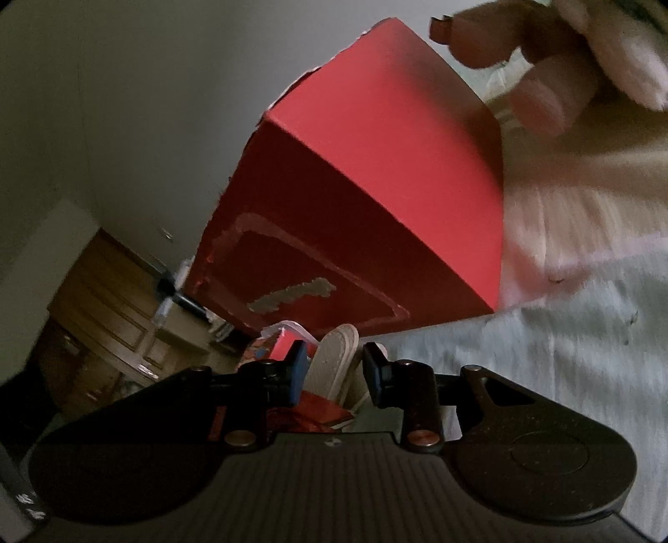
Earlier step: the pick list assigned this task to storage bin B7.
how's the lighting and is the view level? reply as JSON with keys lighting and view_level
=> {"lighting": "dim", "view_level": false}
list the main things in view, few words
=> red box, pale cloth, hand, black gripper, wooden door or cabinet
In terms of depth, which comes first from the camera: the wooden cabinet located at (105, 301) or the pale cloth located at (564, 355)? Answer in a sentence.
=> From the camera's viewpoint, the closer of the wooden cabinet located at (105, 301) and the pale cloth located at (564, 355) is the pale cloth.
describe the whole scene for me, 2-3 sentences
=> A black gripper is at the bottom of a tilted view, with a worn red box in front of it and pale fabric on the right. Part of a hand shows at the top right. Smaller items are visible between the gripper's jaws, and a plain wall and brown wooden panelled furniture or a door are in the background.
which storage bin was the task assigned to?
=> bin B7
